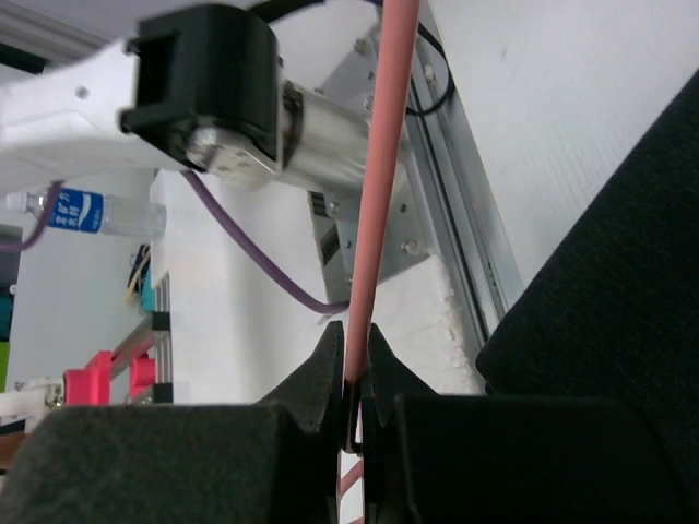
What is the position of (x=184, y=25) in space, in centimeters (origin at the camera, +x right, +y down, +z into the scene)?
(-8.7, -12.2, 21.7)

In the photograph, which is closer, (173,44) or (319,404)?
(319,404)

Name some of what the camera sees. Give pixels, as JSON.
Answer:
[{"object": "hanger", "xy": [383, 164]}]

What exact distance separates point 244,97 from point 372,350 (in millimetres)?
161

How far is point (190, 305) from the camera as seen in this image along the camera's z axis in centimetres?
58.2

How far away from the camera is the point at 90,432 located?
3.3 cm

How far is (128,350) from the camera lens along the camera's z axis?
2.344 ft

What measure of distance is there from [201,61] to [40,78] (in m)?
0.11

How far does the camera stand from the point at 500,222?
24.0cm

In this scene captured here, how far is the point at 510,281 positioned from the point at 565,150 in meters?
0.07

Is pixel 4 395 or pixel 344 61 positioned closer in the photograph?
pixel 344 61

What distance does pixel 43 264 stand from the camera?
63.39 inches

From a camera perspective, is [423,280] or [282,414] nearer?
[282,414]

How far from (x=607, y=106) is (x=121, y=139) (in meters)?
0.25

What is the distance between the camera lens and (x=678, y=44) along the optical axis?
0.18m

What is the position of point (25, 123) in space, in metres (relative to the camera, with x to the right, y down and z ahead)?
(-0.189, -0.081, 0.244)

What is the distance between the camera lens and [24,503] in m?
0.03

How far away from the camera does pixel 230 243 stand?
0.51 meters
